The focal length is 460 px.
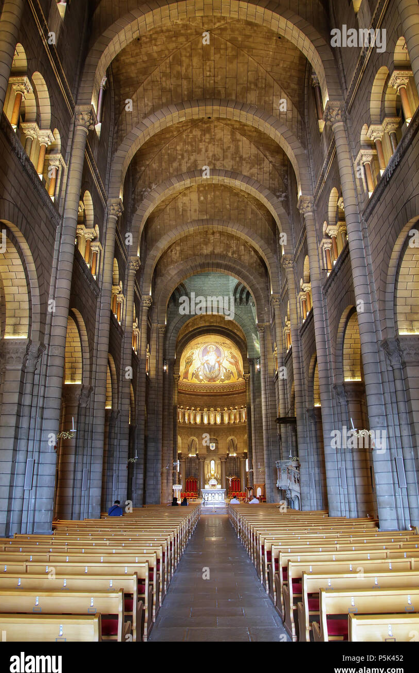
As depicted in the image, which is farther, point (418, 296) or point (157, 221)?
point (157, 221)

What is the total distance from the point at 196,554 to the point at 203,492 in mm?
36643

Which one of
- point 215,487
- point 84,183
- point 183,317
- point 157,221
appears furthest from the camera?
point 215,487

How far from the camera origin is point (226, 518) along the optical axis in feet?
110

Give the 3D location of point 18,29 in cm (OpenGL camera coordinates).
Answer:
(-408, 657, -975)

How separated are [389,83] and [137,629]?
13051 millimetres

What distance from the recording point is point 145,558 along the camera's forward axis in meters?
6.53

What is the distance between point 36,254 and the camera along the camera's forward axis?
12543 mm

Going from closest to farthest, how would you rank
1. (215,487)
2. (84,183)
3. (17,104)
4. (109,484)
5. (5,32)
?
(5,32)
(17,104)
(84,183)
(109,484)
(215,487)

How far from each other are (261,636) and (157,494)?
3002 cm

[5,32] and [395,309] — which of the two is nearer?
[5,32]

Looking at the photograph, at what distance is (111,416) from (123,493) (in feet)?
11.6

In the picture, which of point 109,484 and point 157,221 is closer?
point 109,484

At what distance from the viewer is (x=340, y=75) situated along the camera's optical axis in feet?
54.1

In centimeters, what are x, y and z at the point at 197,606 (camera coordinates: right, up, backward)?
(-21, -478, -825)

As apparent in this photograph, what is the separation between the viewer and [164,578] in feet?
30.8

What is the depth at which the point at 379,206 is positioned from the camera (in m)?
12.8

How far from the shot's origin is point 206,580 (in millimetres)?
10725

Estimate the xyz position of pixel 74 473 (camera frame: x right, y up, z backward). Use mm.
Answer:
(-4801, -4861, -16413)

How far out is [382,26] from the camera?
1232cm

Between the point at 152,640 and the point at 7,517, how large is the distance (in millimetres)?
6158

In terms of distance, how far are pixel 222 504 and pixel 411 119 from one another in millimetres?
42626
